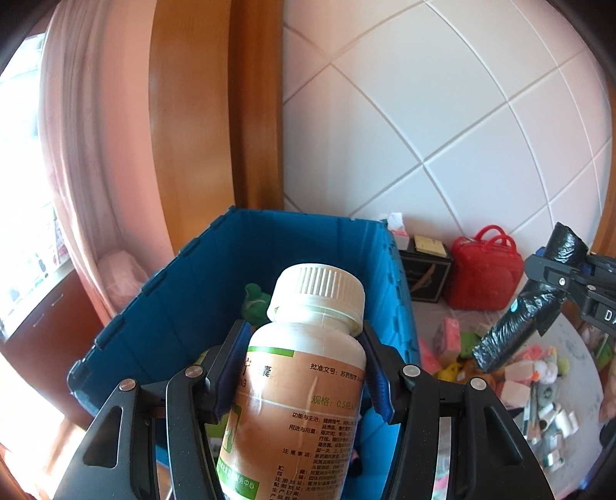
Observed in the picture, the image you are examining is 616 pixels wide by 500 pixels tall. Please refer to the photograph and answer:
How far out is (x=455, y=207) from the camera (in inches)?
26.33

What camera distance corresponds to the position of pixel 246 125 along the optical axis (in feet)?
1.87

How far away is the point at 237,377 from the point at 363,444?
0.997 feet

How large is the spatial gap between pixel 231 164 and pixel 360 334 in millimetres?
620

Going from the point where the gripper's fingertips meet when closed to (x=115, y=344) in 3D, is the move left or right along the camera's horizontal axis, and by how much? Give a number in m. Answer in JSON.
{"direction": "left", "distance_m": 0.267}

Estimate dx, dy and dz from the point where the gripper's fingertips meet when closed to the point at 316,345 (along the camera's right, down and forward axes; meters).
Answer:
(0.005, -0.005, -0.050)

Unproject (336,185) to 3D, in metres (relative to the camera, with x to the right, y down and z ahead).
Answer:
(0.105, -0.248, 0.730)

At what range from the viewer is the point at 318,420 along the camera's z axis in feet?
0.22

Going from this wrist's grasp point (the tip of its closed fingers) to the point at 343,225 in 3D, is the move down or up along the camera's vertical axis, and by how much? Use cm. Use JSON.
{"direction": "up", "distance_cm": 12.6}

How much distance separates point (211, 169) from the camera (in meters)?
0.61

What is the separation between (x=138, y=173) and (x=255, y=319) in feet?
3.05

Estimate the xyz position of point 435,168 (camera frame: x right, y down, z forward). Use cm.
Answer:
(41.5, -29.7, 62.2)

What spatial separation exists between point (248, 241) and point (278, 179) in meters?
0.20

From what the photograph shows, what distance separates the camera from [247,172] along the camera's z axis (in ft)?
2.14

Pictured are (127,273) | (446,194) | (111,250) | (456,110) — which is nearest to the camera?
(456,110)

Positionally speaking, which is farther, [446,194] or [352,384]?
[446,194]

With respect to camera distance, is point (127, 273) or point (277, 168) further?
point (127, 273)

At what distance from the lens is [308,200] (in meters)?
0.78

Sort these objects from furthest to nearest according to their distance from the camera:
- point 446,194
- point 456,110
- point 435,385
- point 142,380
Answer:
point 446,194 > point 456,110 > point 142,380 > point 435,385

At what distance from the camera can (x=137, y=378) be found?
0.883ft

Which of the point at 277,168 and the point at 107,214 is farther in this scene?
the point at 107,214

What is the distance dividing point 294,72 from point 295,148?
256 mm

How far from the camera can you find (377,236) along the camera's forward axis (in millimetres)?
549

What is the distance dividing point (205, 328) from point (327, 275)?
1.487 ft

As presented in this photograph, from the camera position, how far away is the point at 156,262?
43.91 inches

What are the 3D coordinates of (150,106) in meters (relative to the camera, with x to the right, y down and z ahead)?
(-0.490, -0.498, 0.514)

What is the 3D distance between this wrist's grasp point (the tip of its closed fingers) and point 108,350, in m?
0.30
